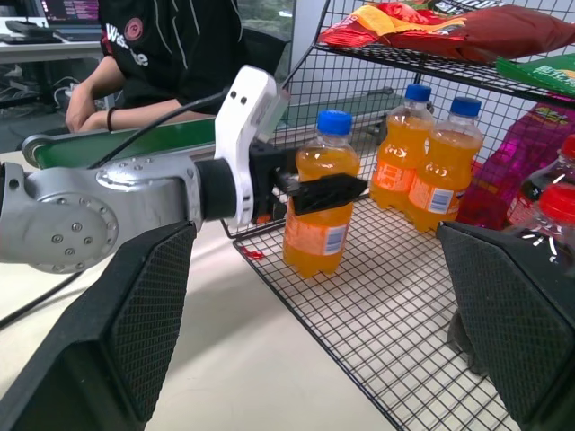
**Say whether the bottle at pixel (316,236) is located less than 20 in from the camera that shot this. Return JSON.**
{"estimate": true}

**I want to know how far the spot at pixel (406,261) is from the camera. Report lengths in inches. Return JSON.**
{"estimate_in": 15.5}

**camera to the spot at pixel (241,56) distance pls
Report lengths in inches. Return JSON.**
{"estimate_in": 37.4}

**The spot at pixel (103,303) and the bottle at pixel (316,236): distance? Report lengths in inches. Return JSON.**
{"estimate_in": 10.8}

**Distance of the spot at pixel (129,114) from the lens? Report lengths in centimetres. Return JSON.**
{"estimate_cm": 85.5}

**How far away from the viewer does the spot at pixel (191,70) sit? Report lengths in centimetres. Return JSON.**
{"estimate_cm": 83.4}

